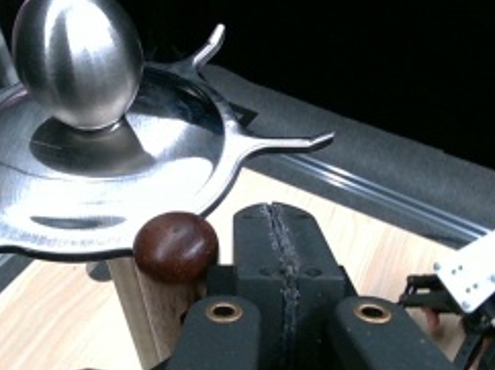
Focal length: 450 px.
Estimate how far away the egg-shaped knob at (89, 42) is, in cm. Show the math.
Real size ≈ 3.0 cm
Edge pixels: (34, 98), (121, 11)
Size in the image = √((121 − 34)² + (98 − 11)²) = 123 px
Depth = focal length × real size / size in the image = 450 × 3.0 / 123 = 11.0 cm
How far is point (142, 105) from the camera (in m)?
0.131
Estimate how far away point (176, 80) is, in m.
0.141
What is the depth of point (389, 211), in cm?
149.4
